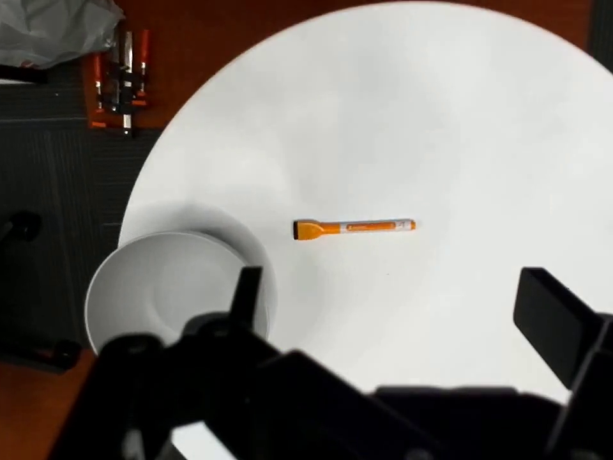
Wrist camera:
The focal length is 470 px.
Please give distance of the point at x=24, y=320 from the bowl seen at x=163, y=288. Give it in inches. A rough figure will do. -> 40
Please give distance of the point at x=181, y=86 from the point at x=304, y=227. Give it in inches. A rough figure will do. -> 31
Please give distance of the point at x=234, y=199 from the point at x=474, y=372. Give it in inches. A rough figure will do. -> 12
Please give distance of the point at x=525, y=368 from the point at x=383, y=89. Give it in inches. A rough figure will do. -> 13
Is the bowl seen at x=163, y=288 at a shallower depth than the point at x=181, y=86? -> yes
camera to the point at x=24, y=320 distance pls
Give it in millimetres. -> 1261
